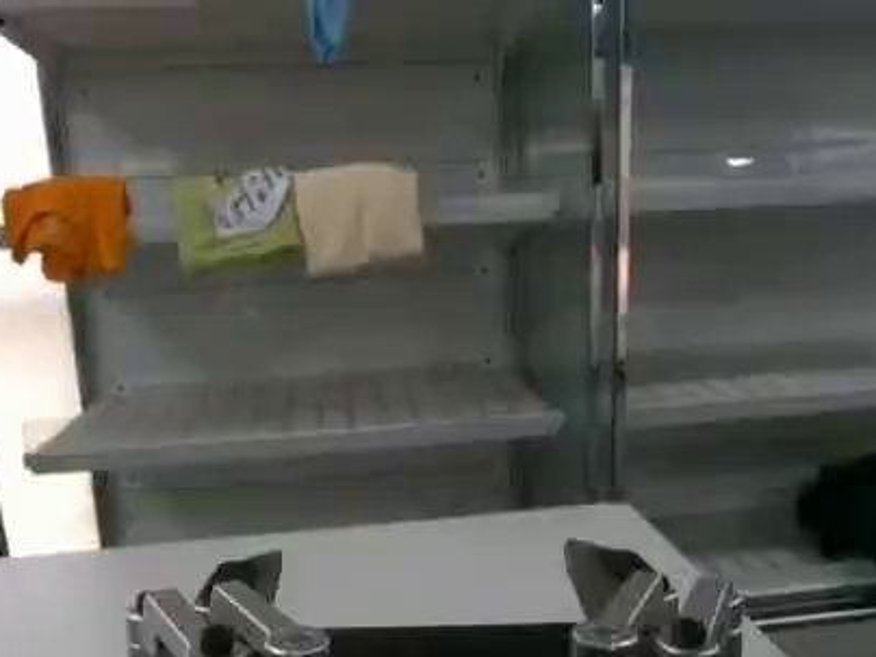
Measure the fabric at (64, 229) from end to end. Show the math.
Real size ≈ 18.6 cm
Endpoints: (4, 234), (125, 226)
Apparent size = √((125 - 4)² + (234 - 226)²) = 121 px
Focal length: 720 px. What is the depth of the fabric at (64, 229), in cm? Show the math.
Depth = focal length · real size / apparent size = 720 · 18.6 / 121 = 110.7 cm
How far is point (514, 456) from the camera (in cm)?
160.2
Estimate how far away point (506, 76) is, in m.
1.44
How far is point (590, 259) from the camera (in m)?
1.08
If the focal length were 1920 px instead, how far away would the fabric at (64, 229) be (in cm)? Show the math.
Depth = focal length · real size / apparent size = 1920 · 18.6 / 121 = 295.1 cm
